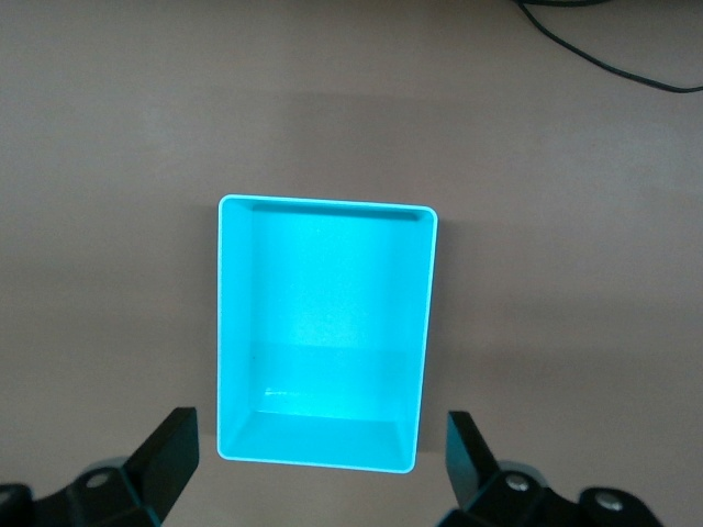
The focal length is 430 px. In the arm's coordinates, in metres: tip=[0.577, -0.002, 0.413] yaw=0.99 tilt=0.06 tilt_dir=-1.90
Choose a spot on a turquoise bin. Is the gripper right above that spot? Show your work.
Turquoise bin: at (325, 280)
Going straight down, the gripper lands at: (359, 270)
Offset right in the image ≈ -0.045 m
Offset up in the image ≈ -0.013 m
Image right, in the arm's axes = (cos(yaw), sin(yaw)) = (cos(0.99), sin(0.99)) = (0.549, 0.836)
Image up, in the arm's axes = (-sin(yaw), cos(yaw)) = (-0.836, 0.549)
Move = offset right × image right + offset up × image up = -0.045 × (0.549, 0.836) + (-0.013) × (-0.836, 0.549) = (-0.014, -0.045) m
New position = tip + move = (0.577, -0.002) + (-0.014, -0.045) = (0.563, -0.047) m
Length of the move = √((-0.014)² + (-0.045)²) = 0.047 m
Lined up (within 0.02 m)? 0.047 ≥ 0.02, so no
